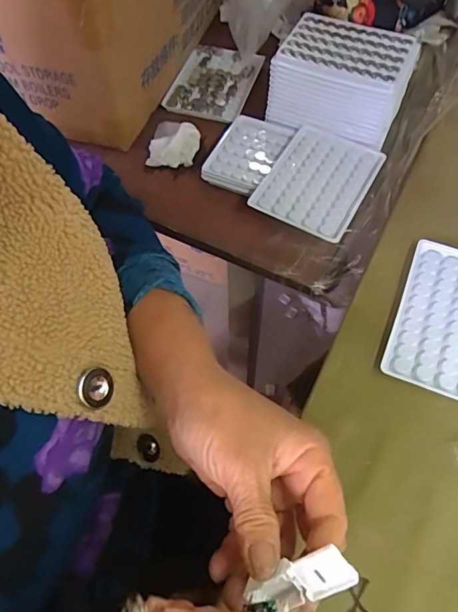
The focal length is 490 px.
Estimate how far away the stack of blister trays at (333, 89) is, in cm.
51.0
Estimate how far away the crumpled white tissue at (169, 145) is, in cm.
52.2
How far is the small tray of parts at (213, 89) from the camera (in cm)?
58.6
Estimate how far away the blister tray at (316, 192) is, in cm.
48.3
